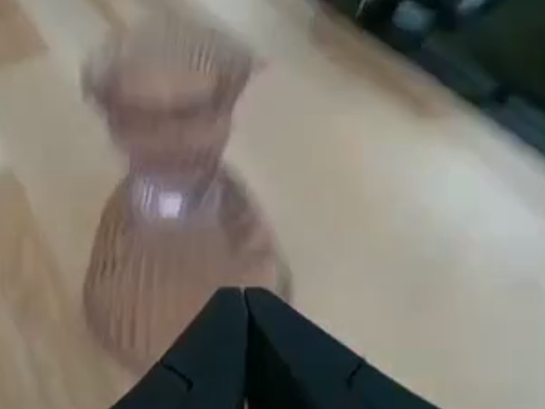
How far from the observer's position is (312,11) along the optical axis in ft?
1.071

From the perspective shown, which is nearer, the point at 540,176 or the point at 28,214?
the point at 28,214

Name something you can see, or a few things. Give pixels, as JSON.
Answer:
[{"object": "holder", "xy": [159, 194]}]

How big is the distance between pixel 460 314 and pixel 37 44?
24.4 cm

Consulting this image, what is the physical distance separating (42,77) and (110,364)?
0.165 m

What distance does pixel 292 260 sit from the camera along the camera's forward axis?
0.212 m

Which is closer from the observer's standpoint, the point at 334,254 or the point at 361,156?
the point at 334,254

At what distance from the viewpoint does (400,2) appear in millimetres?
299

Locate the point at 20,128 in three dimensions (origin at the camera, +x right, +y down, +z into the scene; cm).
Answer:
(-11.4, -3.4, 25.5)

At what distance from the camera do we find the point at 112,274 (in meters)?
0.189

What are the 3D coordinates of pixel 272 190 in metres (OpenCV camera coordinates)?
(-0.001, -0.005, 0.234)

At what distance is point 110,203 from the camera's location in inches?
8.83

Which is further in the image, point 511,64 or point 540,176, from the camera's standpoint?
point 511,64

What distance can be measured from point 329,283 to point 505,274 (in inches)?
2.36

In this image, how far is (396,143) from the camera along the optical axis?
0.256 metres

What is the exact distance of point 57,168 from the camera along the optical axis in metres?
0.238

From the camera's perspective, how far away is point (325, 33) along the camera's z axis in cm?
31.3

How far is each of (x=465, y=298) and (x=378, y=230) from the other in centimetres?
3.8
